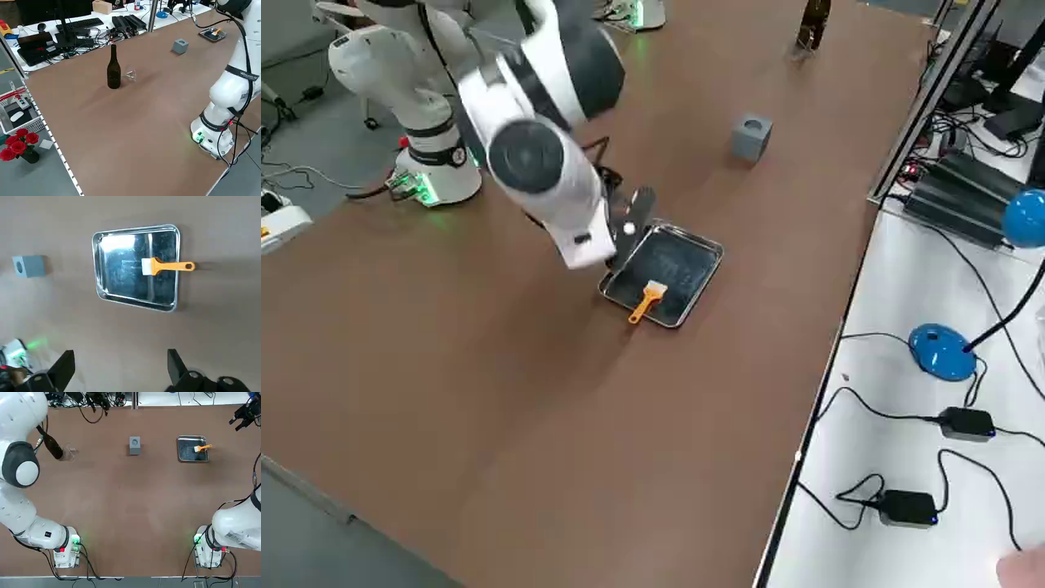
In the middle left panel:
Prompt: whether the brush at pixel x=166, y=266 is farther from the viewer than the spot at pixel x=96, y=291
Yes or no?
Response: No.

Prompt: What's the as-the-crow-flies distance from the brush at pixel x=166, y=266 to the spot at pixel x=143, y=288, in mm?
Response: 98

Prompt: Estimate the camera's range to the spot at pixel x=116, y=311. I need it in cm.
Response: 52.2

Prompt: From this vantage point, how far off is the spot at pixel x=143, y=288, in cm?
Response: 44.0

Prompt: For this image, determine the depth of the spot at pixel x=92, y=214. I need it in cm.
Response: 47.8

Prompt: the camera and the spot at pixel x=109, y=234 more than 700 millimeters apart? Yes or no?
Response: No.

